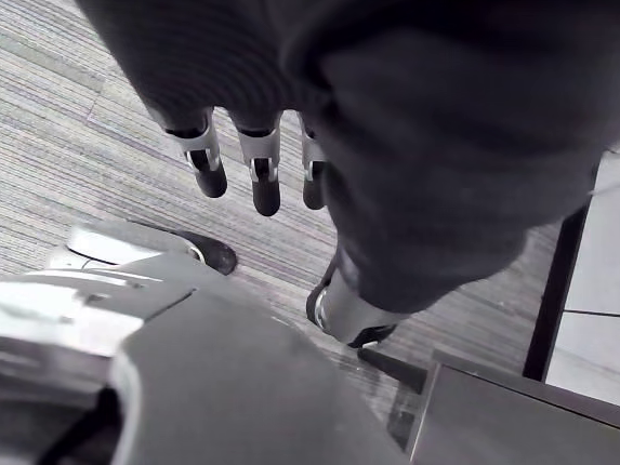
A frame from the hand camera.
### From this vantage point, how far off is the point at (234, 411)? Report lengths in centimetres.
approx. 8.2 centimeters

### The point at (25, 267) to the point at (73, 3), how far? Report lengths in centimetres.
approx. 42.0 centimeters

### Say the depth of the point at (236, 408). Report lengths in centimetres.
approx. 8.3 centimeters

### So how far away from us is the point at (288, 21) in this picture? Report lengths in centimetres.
approx. 5.8 centimeters

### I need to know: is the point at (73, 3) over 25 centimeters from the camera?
yes

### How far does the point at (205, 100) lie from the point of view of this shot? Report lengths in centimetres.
approx. 10.8 centimeters

